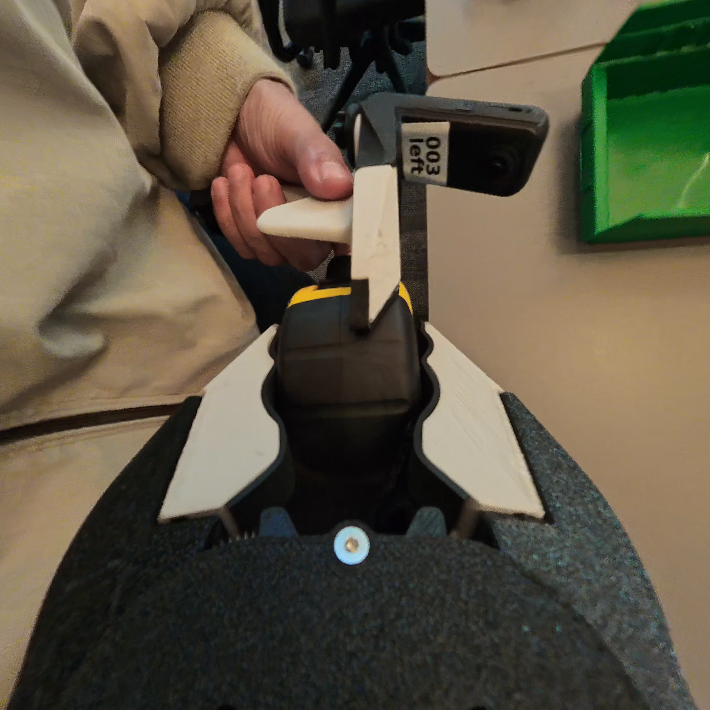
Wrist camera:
pixel column 660, row 391 depth ... 37.0 cm
pixel column 625, row 154 distance from lens ... 37.8 cm
3D distance between pixel column 157, row 296 and pixel column 660, row 391 ... 54.1 cm
sensor-to-pixel column 592, row 135 distance ... 34.6 cm
estimated 3D distance, pixel column 671, row 27 to pixel column 518, row 110 ... 33.2 cm
